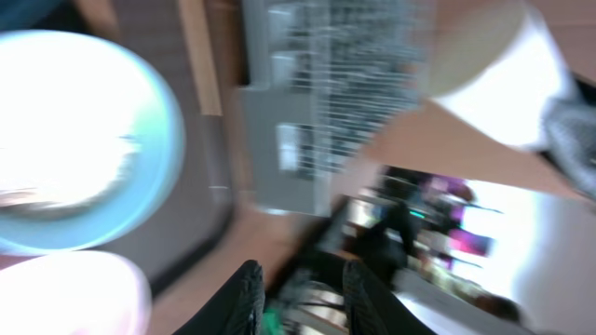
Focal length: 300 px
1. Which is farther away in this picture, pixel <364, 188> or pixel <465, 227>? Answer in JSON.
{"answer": "pixel <465, 227>"}
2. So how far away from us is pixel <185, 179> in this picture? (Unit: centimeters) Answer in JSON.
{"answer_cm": 29}
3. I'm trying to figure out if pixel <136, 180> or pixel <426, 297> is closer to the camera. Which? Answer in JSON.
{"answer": "pixel <136, 180>"}
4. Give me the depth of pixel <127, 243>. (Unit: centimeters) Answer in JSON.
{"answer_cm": 25}
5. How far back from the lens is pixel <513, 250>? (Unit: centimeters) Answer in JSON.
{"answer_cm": 285}
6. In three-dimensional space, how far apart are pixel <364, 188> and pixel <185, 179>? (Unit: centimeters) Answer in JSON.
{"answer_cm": 58}
